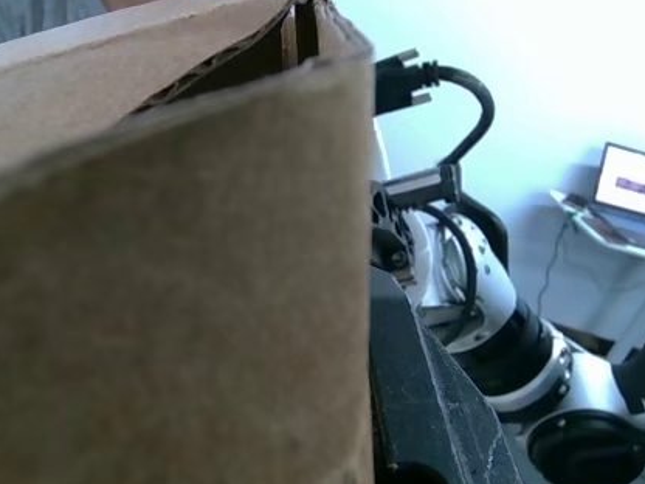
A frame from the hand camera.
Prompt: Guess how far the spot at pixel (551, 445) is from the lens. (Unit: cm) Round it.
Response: 39 centimetres, roughly.

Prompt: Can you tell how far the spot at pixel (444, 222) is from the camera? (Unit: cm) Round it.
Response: Close to 33 centimetres.

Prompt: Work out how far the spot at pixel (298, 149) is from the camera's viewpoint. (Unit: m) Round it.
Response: 0.06 metres, roughly.

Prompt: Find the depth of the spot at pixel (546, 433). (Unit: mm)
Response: Roughly 387 millimetres from the viewpoint.

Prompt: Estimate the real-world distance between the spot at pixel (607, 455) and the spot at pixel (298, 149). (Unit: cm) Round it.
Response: Looks like 39 centimetres.

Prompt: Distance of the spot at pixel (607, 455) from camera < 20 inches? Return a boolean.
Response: True

